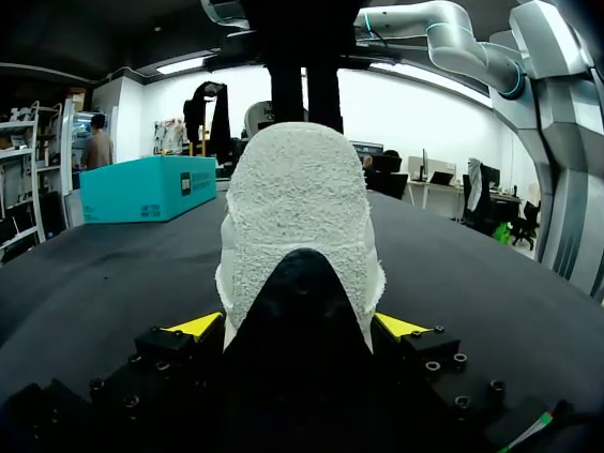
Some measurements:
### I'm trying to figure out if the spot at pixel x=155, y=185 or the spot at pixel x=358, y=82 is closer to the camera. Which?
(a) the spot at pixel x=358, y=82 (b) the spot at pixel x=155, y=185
b

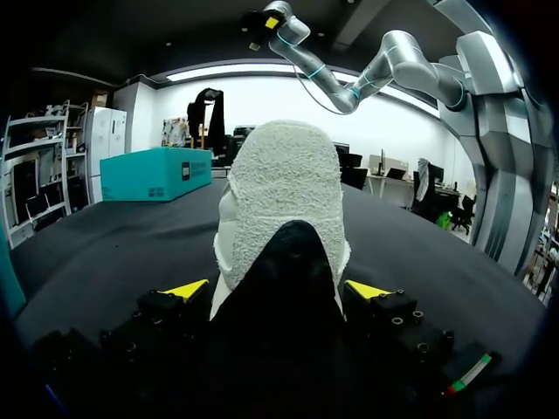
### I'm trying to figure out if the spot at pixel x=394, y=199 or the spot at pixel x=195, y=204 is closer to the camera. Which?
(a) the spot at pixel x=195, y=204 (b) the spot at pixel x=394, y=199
a

